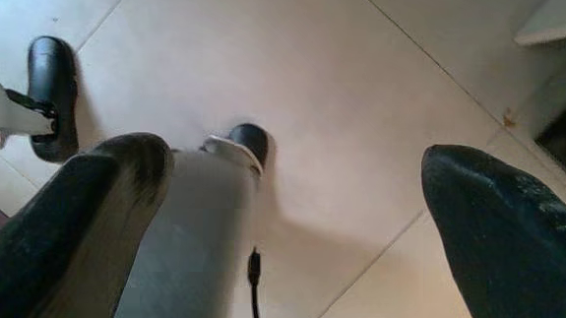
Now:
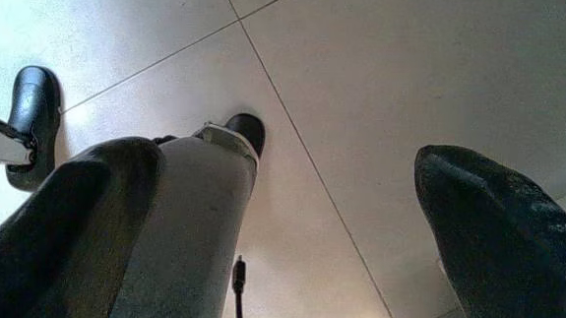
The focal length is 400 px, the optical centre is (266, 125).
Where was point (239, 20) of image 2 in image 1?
out of view
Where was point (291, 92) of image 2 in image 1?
out of view
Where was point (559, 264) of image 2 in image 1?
on the gripper
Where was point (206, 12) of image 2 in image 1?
out of view
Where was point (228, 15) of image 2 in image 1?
out of view
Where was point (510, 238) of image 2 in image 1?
on the gripper
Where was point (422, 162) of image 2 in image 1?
on the gripper
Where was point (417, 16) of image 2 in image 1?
out of view
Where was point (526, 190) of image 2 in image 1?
on the gripper
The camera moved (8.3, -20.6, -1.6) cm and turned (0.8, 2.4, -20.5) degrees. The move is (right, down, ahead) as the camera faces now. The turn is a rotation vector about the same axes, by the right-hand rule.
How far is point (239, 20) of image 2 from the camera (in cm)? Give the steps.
Match in image 1: out of view, so can't triangulate
Estimated depth ≈ 60.4 cm
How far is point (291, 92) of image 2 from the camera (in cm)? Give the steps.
Match in image 1: out of view, so can't triangulate
Estimated depth ≈ 61.0 cm
